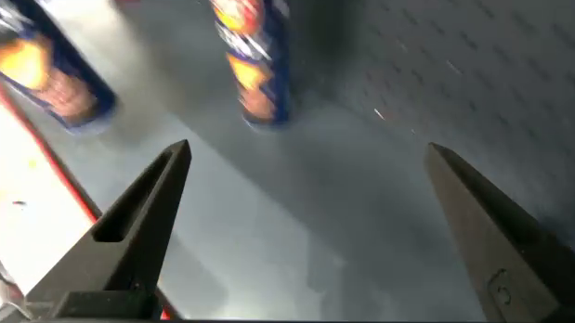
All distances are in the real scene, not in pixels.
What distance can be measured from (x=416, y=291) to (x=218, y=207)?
8.39 inches

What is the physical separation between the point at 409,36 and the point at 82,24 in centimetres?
56.5

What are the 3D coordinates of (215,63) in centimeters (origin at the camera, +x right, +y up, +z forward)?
(-10.8, 14.7, 45.6)

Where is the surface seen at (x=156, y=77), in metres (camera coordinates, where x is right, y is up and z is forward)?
(-0.196, 0.125, 0.452)

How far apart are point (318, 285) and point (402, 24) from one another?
0.256 meters

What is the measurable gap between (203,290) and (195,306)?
1.6 centimetres

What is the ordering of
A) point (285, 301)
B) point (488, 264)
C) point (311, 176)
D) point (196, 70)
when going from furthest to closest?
point (196, 70)
point (311, 176)
point (285, 301)
point (488, 264)

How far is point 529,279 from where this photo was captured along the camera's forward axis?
70 mm

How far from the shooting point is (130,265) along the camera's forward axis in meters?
0.074

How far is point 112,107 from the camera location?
1.151 feet

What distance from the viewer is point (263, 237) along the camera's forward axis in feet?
1.028

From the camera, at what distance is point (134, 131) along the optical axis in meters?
0.400

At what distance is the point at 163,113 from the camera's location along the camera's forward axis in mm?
413

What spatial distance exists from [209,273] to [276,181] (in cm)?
11.8

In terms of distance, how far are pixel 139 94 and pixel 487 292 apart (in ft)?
1.514

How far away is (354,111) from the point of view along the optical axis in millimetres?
386

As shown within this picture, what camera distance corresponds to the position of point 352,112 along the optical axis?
0.386 meters

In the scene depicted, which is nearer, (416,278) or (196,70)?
(416,278)

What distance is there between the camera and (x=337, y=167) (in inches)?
13.78

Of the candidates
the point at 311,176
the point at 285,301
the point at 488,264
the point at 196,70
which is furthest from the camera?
the point at 196,70

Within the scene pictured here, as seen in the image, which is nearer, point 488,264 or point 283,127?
point 488,264

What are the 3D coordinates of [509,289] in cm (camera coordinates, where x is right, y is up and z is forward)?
(5.6, -3.2, 7.6)
